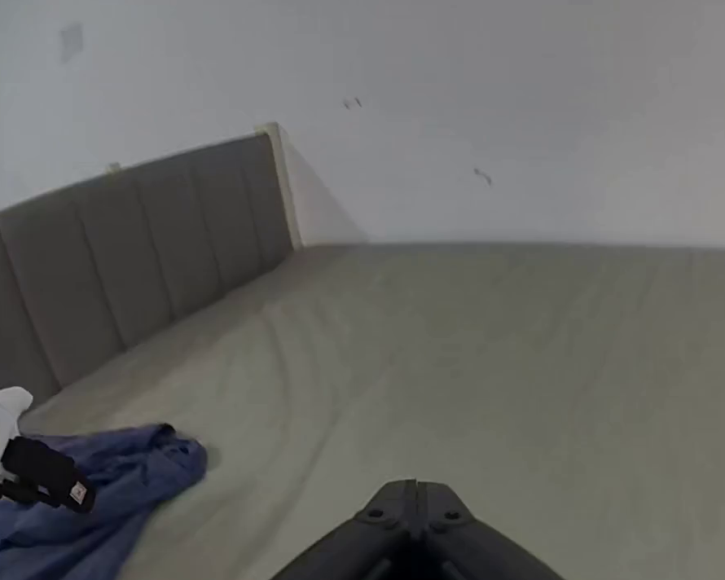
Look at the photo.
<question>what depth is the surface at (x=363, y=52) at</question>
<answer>110.2 centimeters</answer>
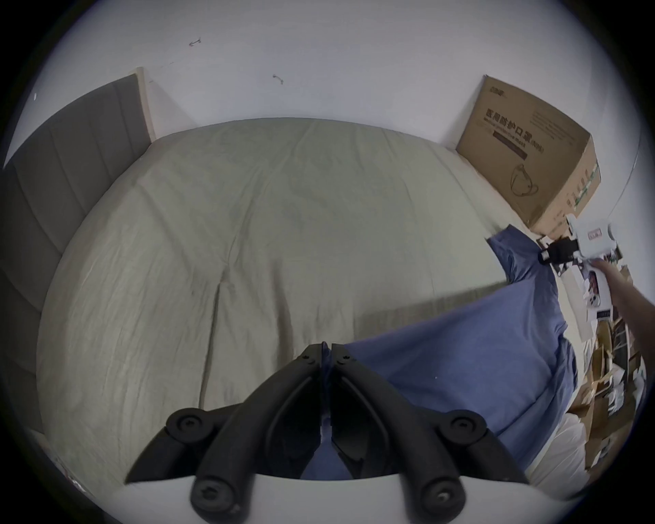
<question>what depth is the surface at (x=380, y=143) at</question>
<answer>53.9 centimeters</answer>
